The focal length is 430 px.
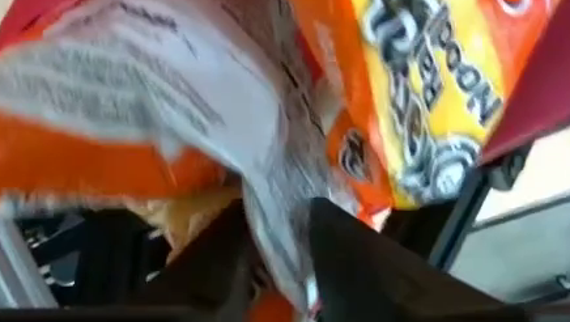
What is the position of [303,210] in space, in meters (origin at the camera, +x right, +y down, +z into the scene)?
(0.004, 0.011, 0.102)

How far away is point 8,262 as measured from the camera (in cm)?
19.1

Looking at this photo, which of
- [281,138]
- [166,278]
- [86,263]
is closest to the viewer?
[166,278]

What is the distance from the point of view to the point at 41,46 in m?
0.072

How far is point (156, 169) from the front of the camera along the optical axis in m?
0.081

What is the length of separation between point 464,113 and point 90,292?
0.189 m

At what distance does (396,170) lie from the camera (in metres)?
0.097

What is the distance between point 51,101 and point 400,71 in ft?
0.220

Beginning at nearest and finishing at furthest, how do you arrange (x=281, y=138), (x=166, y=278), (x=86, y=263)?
(x=166, y=278) < (x=281, y=138) < (x=86, y=263)

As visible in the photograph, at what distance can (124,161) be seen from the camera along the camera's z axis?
0.078m

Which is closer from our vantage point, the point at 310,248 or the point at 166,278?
the point at 166,278

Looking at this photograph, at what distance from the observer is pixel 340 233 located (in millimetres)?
85

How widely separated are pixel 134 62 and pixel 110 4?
14 mm

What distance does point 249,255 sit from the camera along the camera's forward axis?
93 mm

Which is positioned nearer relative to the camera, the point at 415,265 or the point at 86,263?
the point at 415,265

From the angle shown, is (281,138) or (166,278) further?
(281,138)

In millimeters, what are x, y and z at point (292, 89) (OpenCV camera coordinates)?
(1, -16, 98)

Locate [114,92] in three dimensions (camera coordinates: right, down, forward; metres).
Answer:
(-0.031, -0.012, 0.075)

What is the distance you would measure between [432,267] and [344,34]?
0.046 m

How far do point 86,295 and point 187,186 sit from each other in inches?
6.01

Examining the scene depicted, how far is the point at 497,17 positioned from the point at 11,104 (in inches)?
3.93

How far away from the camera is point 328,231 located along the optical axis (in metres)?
0.089

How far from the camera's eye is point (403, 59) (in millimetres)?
88
